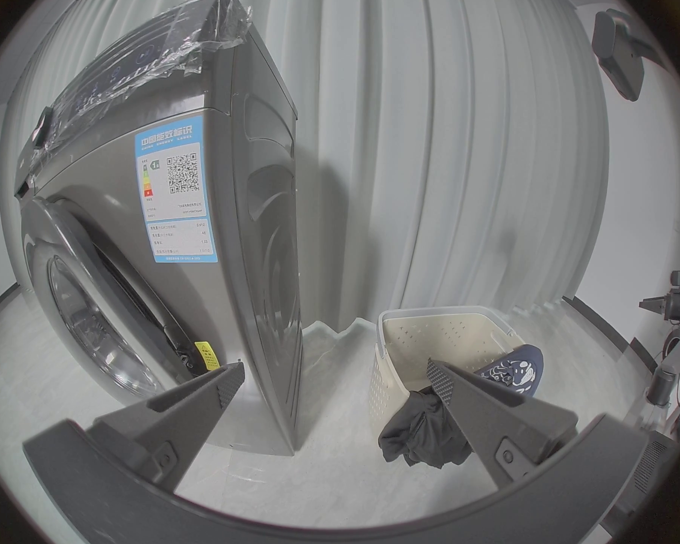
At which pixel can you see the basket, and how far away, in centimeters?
(445, 339), 56.1cm
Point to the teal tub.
The camera can't see the teal tub from here.
